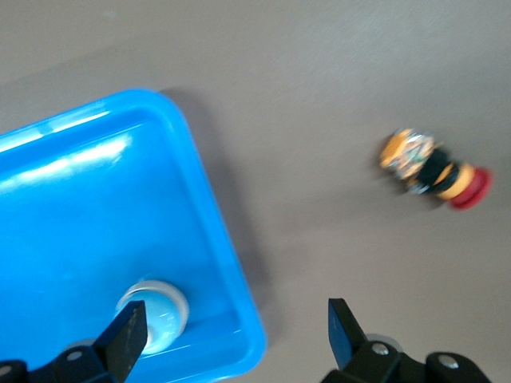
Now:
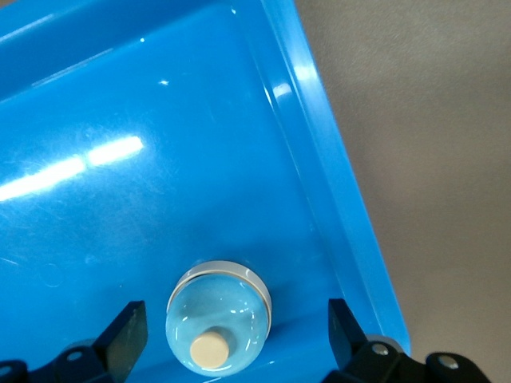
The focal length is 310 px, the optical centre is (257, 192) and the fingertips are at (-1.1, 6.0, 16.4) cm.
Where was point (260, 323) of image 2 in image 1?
[177, 321]
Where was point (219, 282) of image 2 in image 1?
[151, 295]
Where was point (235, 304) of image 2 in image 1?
[161, 310]
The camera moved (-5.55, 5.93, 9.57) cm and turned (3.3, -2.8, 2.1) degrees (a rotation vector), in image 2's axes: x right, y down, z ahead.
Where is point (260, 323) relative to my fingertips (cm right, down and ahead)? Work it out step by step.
Match in image 1: (177, 321)
Lens distortion: small
Without the rotation = (177, 321) rotated by (-3.3, 2.8, -2.1) degrees = (196, 344)
Shift in x = 196 - 260 = -64 px
Pixels from centre = 196 - 257 = -61 px
Depth = (focal length * move right - pixels from centre * move ahead) / shift = (310 * (-5.55) - (-61) * 9.57) / (-64) = (-1720.5 - (-583.77)) / (-64) = -1136.73 / (-64) = 17.8 cm
Right of the camera = (x - centre x) * depth / focal length = (260 - 257) * 17.8 / 310 = 0.2 cm
Down from the camera = (y - centre y) * depth / focal length = (323 - 192) * 17.8 / 310 = 7.5 cm
From the fingertips = (right, down, depth) - fingertips = (0.2, 7.5, 17.8) - (-1.1, 6.0, 16.4) = (1.3, 1.5, 1.4) cm
Between the fingers? maybe
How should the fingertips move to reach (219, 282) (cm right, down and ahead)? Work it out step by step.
Match in image 1: (151, 295)
Lens distortion: small
Without the rotation = (151, 295) rotated by (-3.3, 2.8, -2.1) degrees = (170, 317)
Shift in x = 170 - 219 = -49 px
Pixels from centre = 170 - 257 = -87 px
Depth = (focal length * move right - pixels from centre * move ahead) / shift = (310 * (-5.55) - (-87) * 9.57) / (-49) = (-1720.5 - (-832.59)) / (-49) = -887.91 / (-49) = 18.1 cm
Right of the camera = (x - centre x) * depth / focal length = (219 - 257) * 18.1 / 310 = -2.2 cm
Down from the camera = (y - centre y) * depth / focal length = (282 - 192) * 18.1 / 310 = 5.3 cm
From the fingertips = (right, down, depth) - fingertips = (-2.2, 5.3, 18.1) - (-1.1, 6.0, 16.4) = (-1.1, -0.7, 1.7) cm
Between the fingers? no
